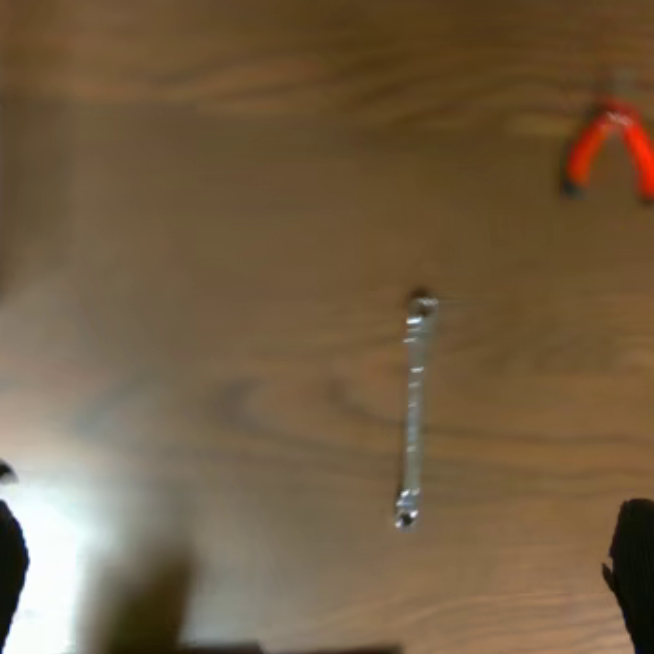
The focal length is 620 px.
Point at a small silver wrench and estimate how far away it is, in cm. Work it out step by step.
Position in the image: (420, 318)
Endpoints: (402, 530), (424, 294)
Size in pixels = √((424 - 402)² + (530 - 294)²) = 237 px
Real size ≈ 17.0 cm
Depth = focal length · real size / size in pixels = 620 · 17.0 / 237 = 44.5 cm
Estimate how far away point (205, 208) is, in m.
0.414
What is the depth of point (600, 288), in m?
0.471
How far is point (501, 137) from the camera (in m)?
0.453
